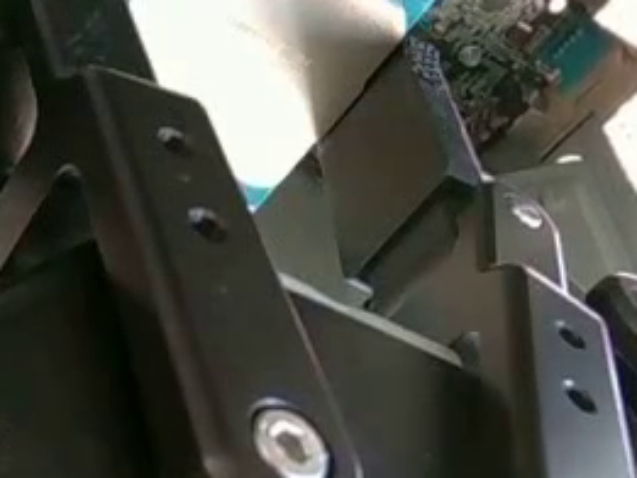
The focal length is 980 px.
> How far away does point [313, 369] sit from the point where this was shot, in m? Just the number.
0.069
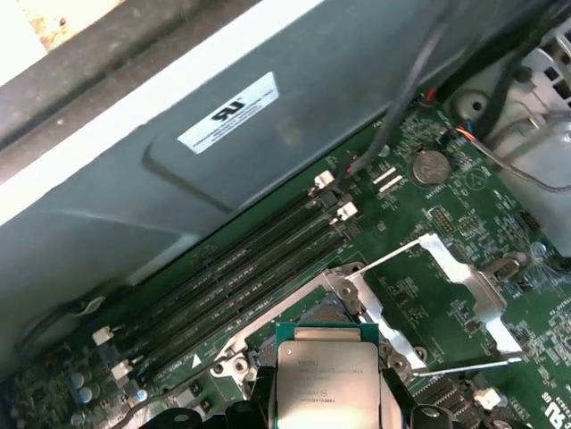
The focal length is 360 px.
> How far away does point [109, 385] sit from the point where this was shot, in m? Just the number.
0.198
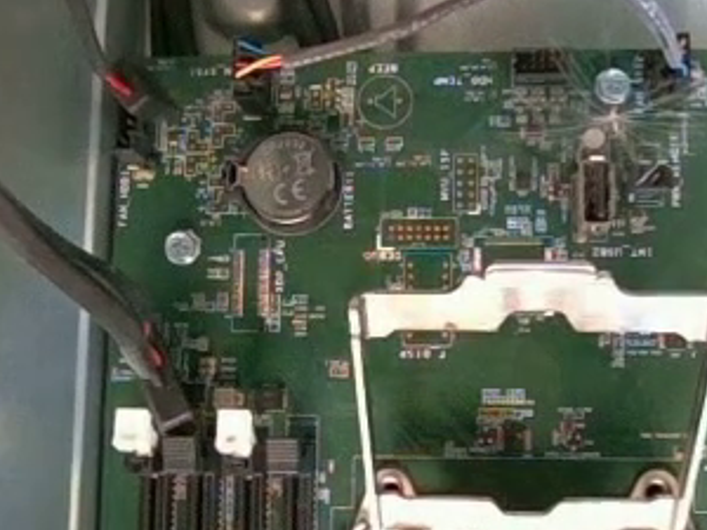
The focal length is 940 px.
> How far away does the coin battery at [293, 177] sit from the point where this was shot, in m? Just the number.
0.204
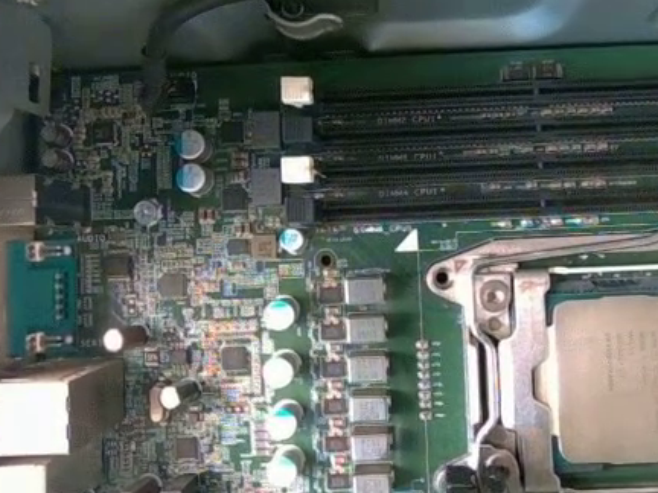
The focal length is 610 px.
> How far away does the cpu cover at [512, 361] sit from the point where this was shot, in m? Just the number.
0.157
